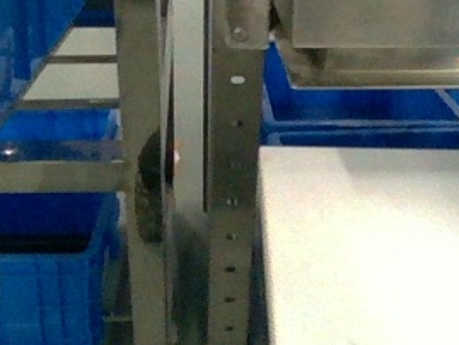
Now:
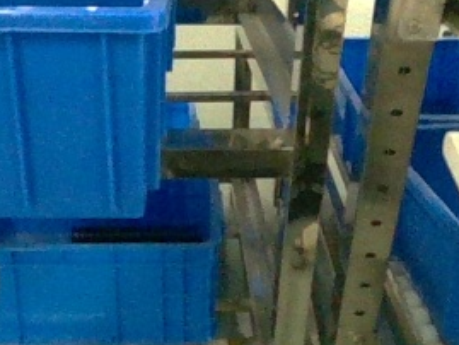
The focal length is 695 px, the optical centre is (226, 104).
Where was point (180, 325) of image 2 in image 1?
[59, 338]
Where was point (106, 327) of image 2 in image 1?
out of view
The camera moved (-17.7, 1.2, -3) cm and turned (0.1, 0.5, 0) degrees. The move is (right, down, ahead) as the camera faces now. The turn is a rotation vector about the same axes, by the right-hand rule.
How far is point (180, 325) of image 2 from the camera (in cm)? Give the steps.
Match in image 1: (59, 338)
Lens distortion: small
Without the rotation = (59, 338) rotated by (-0.1, -0.5, 0) degrees = (52, 340)
Parallax in x = 52 - 180 = -128 px
Pixels from centre = 52 - 226 = -174 px
Depth = (focal length * move right - pixels from centre * move ahead) / parallax = (695 * (-17.7) - (-174) * (-3)) / (-128) = (-12301.5 - 522) / (-128) = -12823.5 / (-128) = 100.2 cm
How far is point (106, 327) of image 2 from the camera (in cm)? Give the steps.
Match in image 1: out of view, so can't triangulate
Depth ~ 99.7 cm
